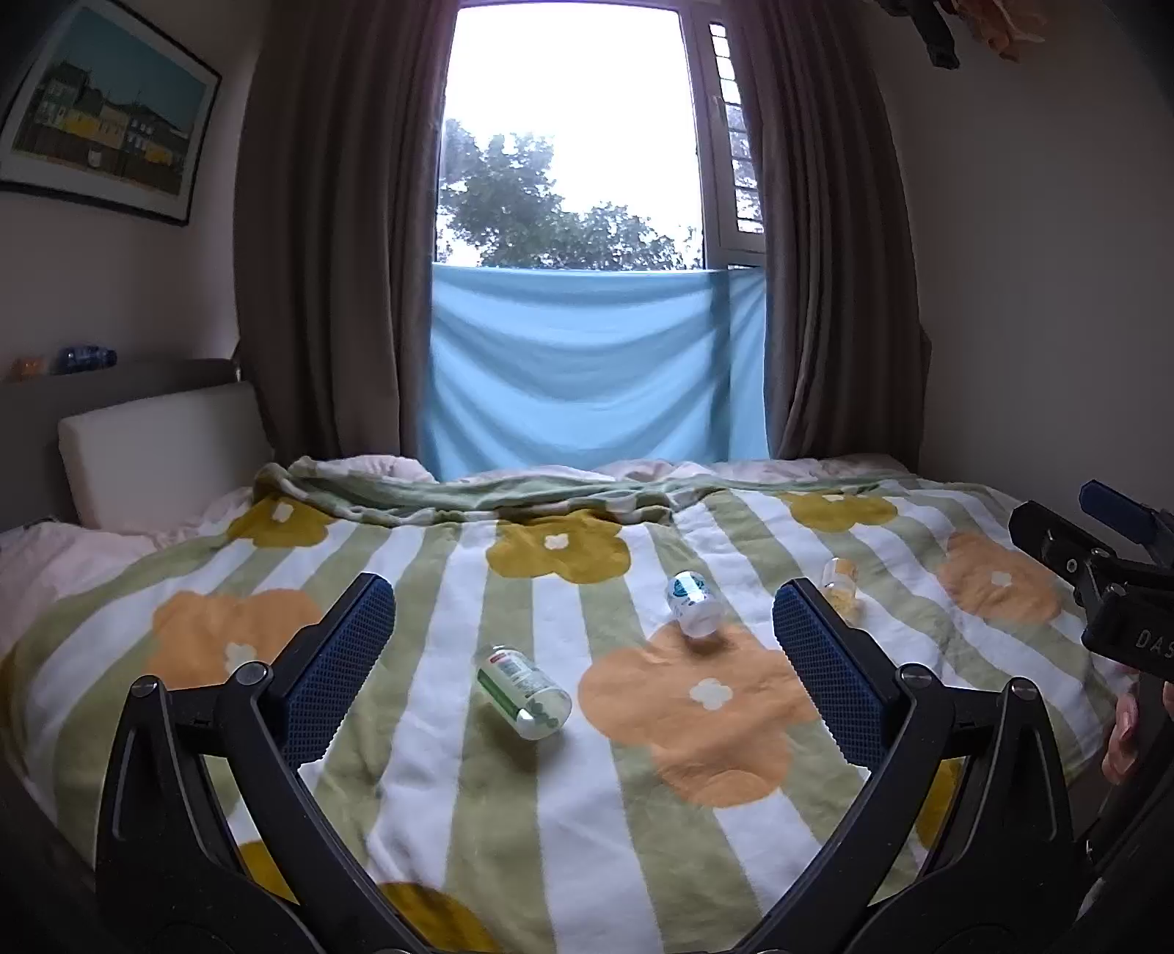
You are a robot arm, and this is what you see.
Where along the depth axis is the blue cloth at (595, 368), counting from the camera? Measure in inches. 52.6 in
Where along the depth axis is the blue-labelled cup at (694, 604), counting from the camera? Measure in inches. 20.6 in
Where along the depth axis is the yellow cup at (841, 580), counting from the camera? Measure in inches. 21.0 in
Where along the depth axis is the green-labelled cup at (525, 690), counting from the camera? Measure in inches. 14.5 in
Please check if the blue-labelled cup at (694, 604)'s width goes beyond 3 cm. Yes
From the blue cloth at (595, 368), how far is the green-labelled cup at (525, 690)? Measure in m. 1.076 m
